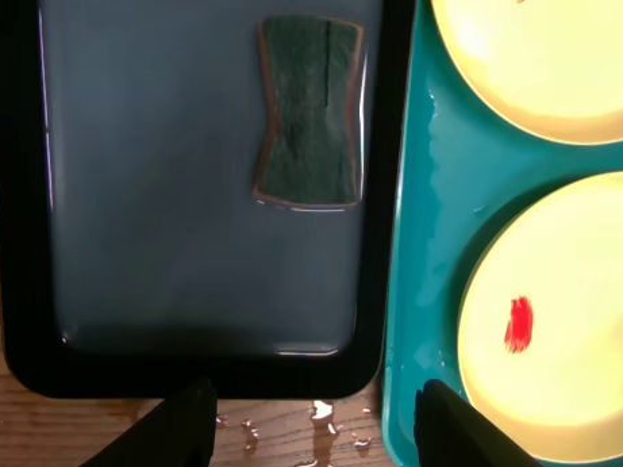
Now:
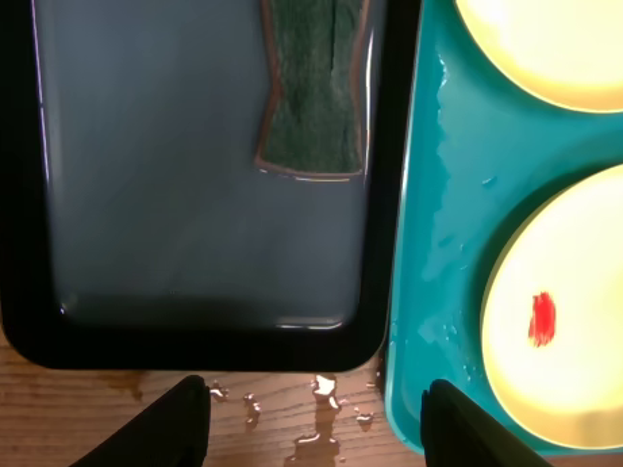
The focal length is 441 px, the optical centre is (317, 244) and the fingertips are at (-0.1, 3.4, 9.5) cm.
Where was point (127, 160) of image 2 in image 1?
[129, 190]
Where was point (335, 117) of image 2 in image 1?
[330, 150]
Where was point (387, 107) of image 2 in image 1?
[380, 140]
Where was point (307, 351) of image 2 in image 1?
[305, 376]
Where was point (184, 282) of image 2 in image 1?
[182, 310]
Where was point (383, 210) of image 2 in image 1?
[377, 238]
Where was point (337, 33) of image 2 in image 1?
[330, 72]
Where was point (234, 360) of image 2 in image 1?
[233, 387]
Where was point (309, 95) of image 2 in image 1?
[304, 131]
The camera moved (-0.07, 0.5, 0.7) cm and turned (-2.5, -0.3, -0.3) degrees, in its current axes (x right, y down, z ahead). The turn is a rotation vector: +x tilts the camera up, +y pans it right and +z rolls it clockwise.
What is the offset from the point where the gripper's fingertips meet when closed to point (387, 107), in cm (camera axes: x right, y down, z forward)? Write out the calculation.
Match in image 1: (380, 140)
Lens distortion: small
With the camera's turn undone = (380, 140) rotated by (2.5, 0.3, 0.3) degrees = (384, 120)
Parallax in y = 120 - 107 = 13 px
Pixels from centre = 120 - 244 = -124 px
Depth = (focal length * move down - pixels from centre * move ahead) / parallax = (441 * 0.5 - (-124) * 0.7) / 13 = (220.5 - (-86.8)) / 13 = 307.3 / 13 = 23.6 cm
Right of the camera = (x - centre x) * depth / focal length = (387 - 317) * 23.6 / 441 = 3.7 cm
Down from the camera = (y - centre y) * depth / focal length = (107 - 244) * 23.6 / 441 = -7.3 cm
Offset = (right, down, depth) - fingertips = (3.7, -7.3, 23.6) - (-0.1, 3.4, 9.5) = (3.8, -10.7, 14.1) cm
Between the fingers? no
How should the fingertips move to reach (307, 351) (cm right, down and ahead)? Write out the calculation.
Match in image 1: (305, 376)
Lens distortion: small
With the camera's turn undone = (305, 376) rotated by (2.5, 0.3, 0.3) degrees = (307, 355)
Parallax in y = 355 - 351 = 4 px, too small to triangulate
Depth by eye: about 24.9 cm
Right of the camera = (x - centre x) * depth / focal length = (307 - 317) * 24.9 / 441 = -0.6 cm
Down from the camera = (y - centre y) * depth / focal length = (351 - 244) * 24.9 / 441 = 6.0 cm
Offset = (right, down, depth) - fingertips = (-0.6, 6.0, 24.9) - (-0.1, 3.4, 9.5) = (-0.5, 2.6, 15.4) cm
Between the fingers? no
